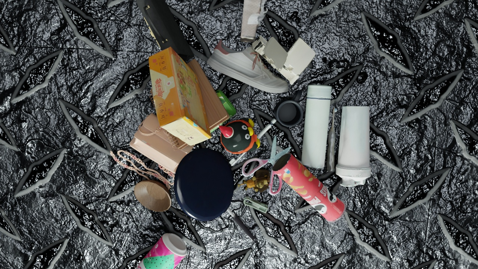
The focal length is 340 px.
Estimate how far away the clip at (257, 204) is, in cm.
101.2
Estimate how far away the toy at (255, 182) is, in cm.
98.4
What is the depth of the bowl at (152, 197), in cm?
99.5
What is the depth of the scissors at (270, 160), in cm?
96.6
